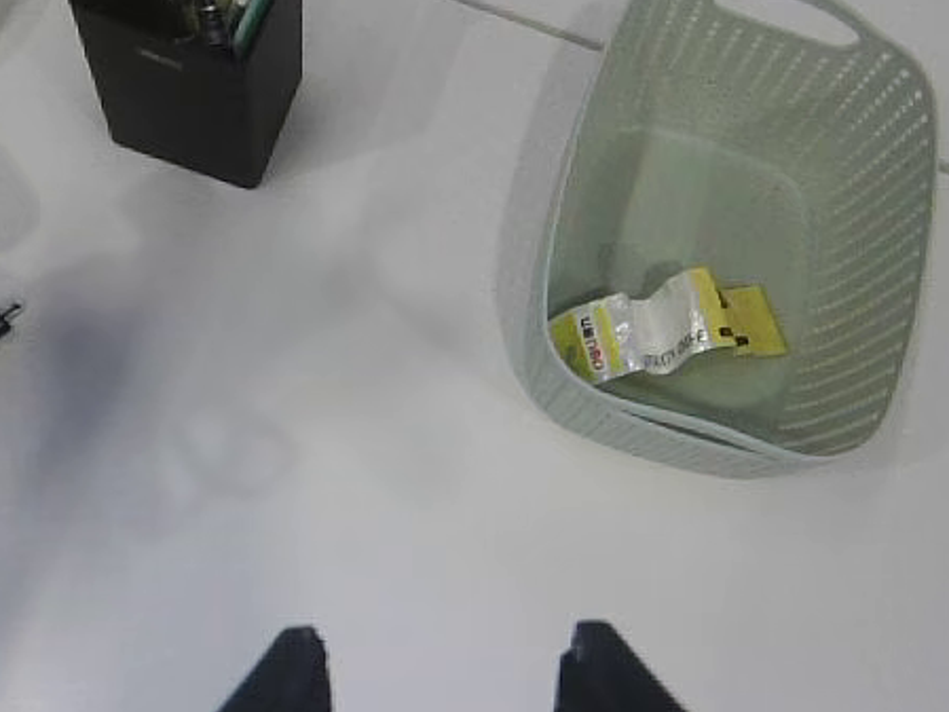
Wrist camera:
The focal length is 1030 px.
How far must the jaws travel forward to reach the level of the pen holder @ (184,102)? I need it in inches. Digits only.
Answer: 14.6
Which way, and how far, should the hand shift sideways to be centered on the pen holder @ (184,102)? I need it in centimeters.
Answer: 10.3 to the left
